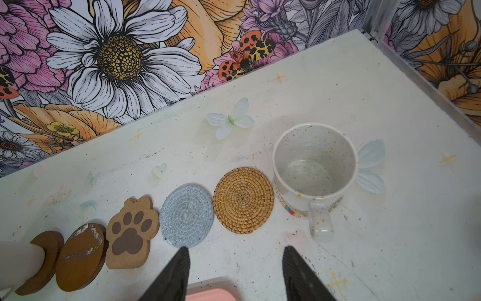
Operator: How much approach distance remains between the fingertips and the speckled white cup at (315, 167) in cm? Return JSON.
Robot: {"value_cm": 17.4}
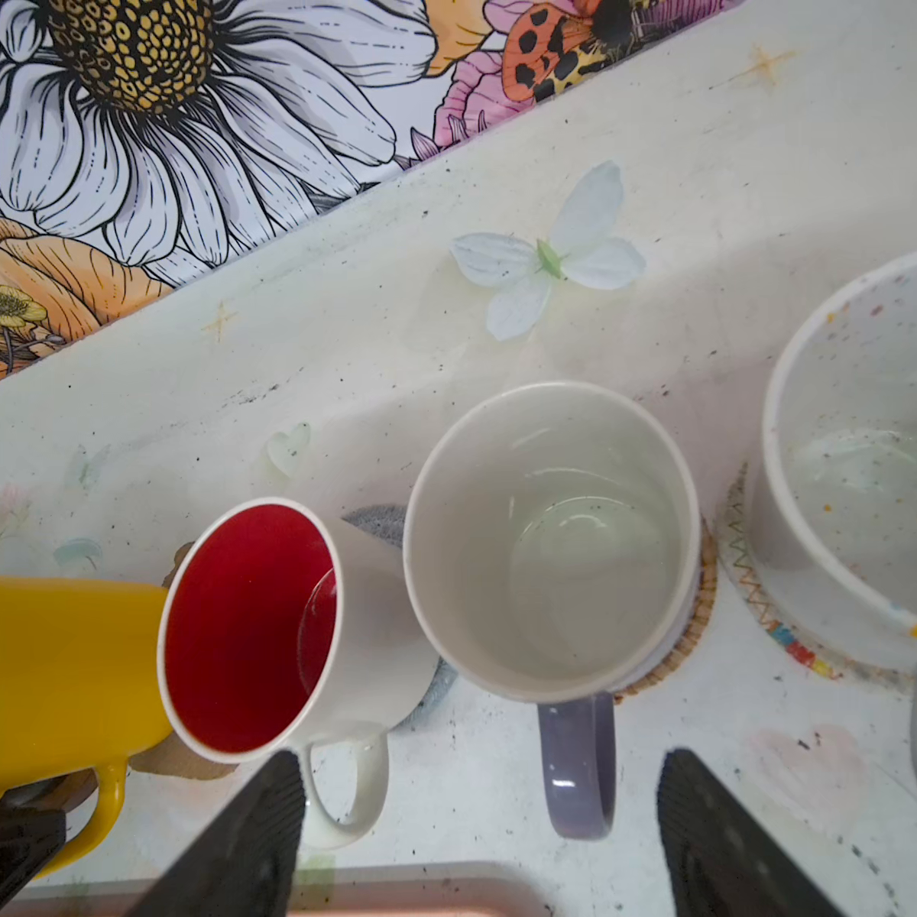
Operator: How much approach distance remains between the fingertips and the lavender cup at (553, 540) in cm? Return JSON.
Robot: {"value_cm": 12.9}
